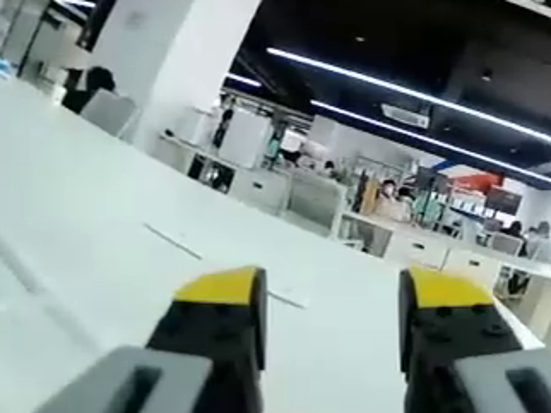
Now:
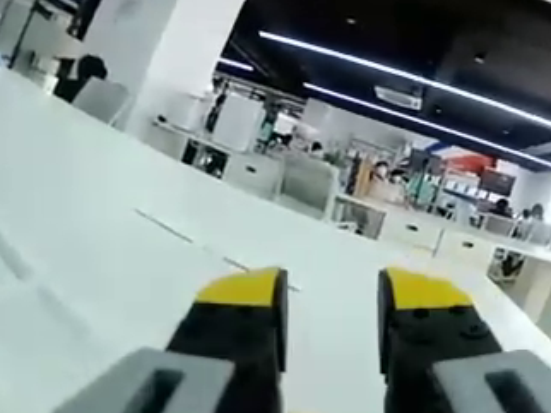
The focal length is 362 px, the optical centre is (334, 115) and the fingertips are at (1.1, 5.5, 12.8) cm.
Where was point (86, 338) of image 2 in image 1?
[92, 349]
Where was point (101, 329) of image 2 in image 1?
[108, 342]
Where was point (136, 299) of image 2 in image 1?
[141, 311]
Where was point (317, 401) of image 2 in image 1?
out of view
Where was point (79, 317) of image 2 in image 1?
[88, 331]
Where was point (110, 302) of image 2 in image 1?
[117, 315]
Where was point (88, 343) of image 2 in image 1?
[94, 355]
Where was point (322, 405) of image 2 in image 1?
out of view
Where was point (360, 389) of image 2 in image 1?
[364, 403]
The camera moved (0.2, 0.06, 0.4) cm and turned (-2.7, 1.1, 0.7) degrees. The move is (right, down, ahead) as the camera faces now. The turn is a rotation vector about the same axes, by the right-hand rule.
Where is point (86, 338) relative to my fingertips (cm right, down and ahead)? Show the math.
Same point in image 1: (92, 349)
Lens distortion: too large to triangulate
Depth ≈ 17.7 cm
Right of the camera ≈ -18.0 cm
Down from the camera ≈ 16.1 cm
Offset = (right, down, depth) - fingertips = (-18.0, 16.1, 17.7) - (1.1, 5.5, 12.8) = (-19.1, 10.6, 4.9) cm
Between the fingers? no
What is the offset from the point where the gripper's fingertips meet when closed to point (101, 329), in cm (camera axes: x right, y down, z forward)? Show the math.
Same point in image 1: (108, 342)
Lens distortion: too large to triangulate
Depth ≈ 19.8 cm
Right of the camera ≈ -17.9 cm
Down from the camera ≈ 16.5 cm
Offset = (right, down, depth) - fingertips = (-17.9, 16.5, 19.8) - (1.1, 5.5, 12.8) = (-19.0, 11.0, 7.0) cm
Between the fingers? no
